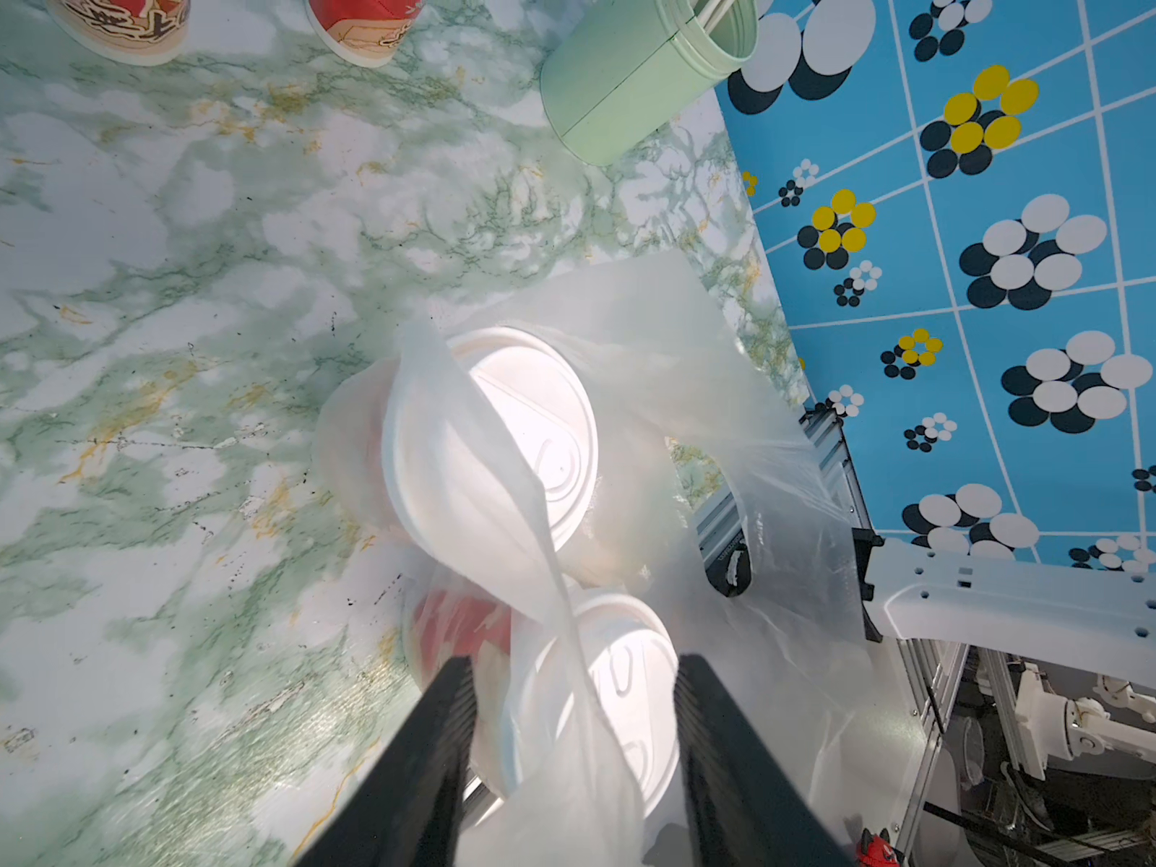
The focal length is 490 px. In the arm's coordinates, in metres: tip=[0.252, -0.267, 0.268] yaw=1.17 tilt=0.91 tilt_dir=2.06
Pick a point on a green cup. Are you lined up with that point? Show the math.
Green cup: at (637, 61)
Spot straight below the gripper: (299, 567)
Offset right in the picture ≈ 0.178 m
Offset up in the picture ≈ 0.344 m
Picture right, in the arm's axes = (cos(yaw), sin(yaw)) = (cos(1.17), sin(1.17)) = (0.390, 0.921)
Picture up, in the arm's axes = (-sin(yaw), cos(yaw)) = (-0.921, 0.390)
Move = offset right * picture right + offset up * picture up = 0.178 * (0.390, 0.921) + 0.344 * (-0.921, 0.390) = (-0.247, 0.298) m
Target = tip + move = (0.252, -0.267) + (-0.247, 0.298) = (0.005, 0.031) m
Length of the move = sqrt((-0.247)^2 + 0.298^2) = 0.387 m
Lined up (within 0.02 m)? 0.387 >= 0.02, so no
